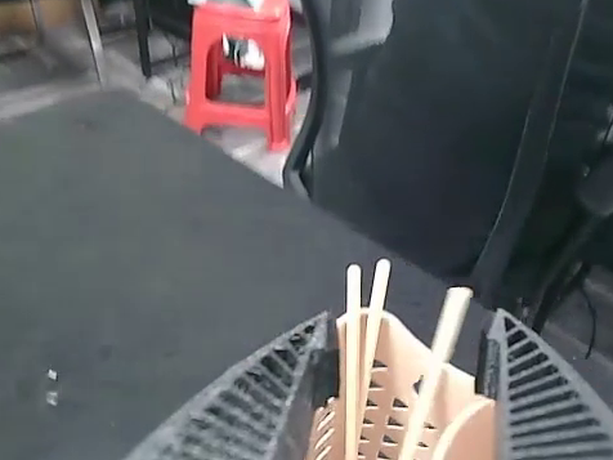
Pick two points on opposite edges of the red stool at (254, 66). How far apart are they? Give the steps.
True size ≈ 30.2 cm
Edges: (191, 61), (291, 69)
Apparent size = √((291 - 191)² + (69 - 61)²) = 100 px
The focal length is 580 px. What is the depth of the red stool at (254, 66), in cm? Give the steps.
Depth = focal length · true size / apparent size = 580 · 30.2 / 100 = 175.2 cm
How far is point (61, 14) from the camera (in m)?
2.316
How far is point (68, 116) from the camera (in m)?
0.597
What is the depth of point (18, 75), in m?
2.001
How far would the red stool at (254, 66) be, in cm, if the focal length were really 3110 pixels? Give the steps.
Depth = focal length · true size / apparent size = 3110 · 30.2 / 100 = 939.2 cm
